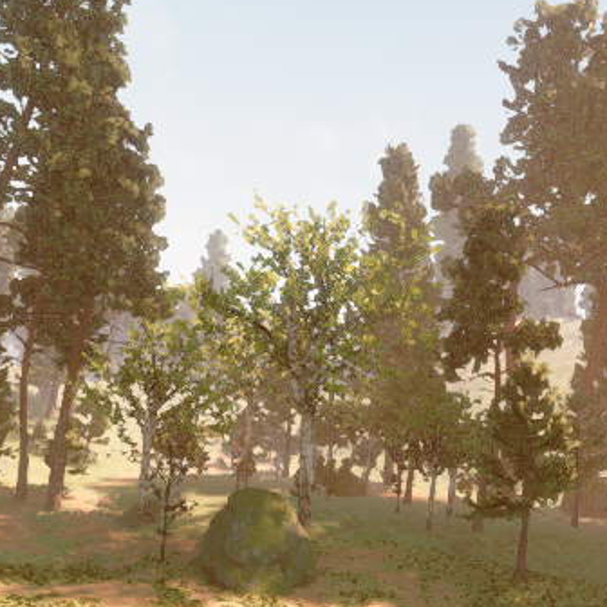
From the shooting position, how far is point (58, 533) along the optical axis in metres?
39.6

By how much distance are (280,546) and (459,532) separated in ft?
45.9

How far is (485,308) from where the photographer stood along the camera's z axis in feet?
137

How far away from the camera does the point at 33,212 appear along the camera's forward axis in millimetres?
44519

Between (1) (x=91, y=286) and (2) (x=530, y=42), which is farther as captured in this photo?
(2) (x=530, y=42)

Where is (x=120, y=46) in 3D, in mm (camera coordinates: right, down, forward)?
(-13530, -19498, 52833)

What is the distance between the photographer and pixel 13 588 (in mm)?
27821

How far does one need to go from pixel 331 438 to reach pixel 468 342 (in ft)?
91.8

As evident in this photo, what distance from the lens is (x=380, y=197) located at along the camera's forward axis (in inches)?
2794

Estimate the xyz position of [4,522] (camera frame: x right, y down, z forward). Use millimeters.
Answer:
(-19688, 15113, 41462)

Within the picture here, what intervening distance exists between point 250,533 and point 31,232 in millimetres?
29750

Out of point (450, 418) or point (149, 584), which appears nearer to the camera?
point (149, 584)

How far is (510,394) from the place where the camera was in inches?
1371

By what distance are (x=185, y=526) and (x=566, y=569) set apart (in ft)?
86.0

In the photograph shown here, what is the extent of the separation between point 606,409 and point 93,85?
5395 cm

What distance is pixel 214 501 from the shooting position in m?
48.3

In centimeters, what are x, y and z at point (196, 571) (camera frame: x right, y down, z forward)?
(-603, 1542, 3272)

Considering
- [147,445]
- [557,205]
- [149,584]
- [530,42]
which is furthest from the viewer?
[530,42]

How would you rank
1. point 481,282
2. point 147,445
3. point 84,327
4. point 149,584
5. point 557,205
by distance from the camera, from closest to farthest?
1. point 149,584
2. point 481,282
3. point 147,445
4. point 84,327
5. point 557,205

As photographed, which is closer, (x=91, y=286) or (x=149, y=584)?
(x=149, y=584)

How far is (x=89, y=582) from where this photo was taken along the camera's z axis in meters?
29.3

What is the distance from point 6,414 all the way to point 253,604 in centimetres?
3165

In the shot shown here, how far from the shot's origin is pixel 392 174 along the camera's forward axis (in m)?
74.0
